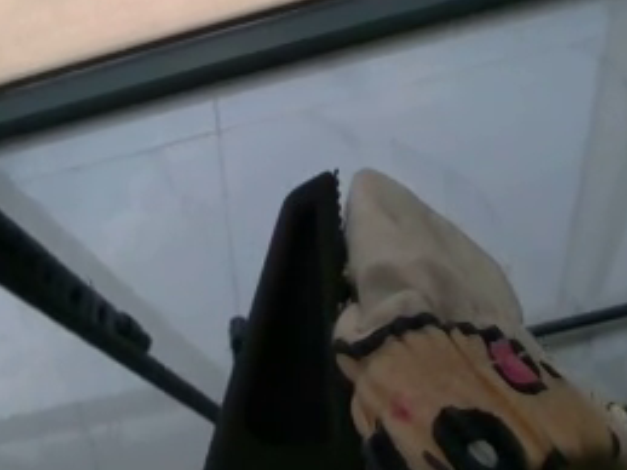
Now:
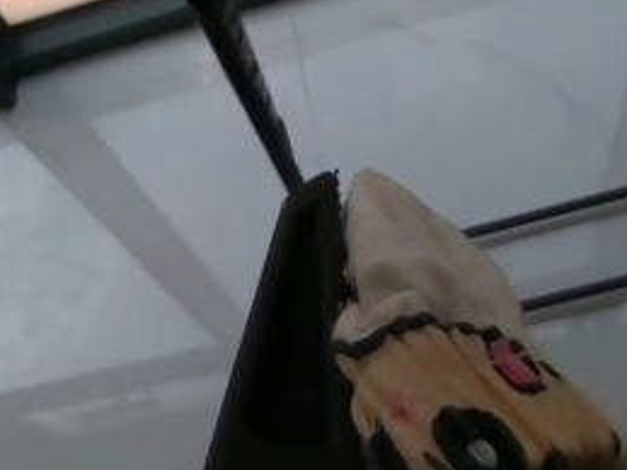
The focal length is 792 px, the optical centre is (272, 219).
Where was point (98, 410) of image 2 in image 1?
out of view
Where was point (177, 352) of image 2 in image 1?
[71, 444]
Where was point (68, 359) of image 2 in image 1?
out of view
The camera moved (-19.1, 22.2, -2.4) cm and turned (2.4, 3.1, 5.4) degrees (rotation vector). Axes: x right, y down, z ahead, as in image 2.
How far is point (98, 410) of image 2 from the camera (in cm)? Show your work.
In image 1: out of view, so can't triangulate
Estimated depth ≈ 117.4 cm
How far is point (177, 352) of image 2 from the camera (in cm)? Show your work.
In image 1: (71, 444)
Lens distortion: small
Corrected for the turn = (71, 444) rotated by (-2.4, -3.1, -5.4) degrees = (46, 505)
Disparity in y = 505 − 352 = 153 px
Pixels from centre = 505 − 219 = 286 px
Depth = (focal length × move down − pixels from centre × move ahead) ÷ disparity = (792 × 22.2 − 286 × (-2.4)) ÷ 153 = (17582.4 − (-686.4)) ÷ 153 = 18268.8 ÷ 153 = 119.4 cm
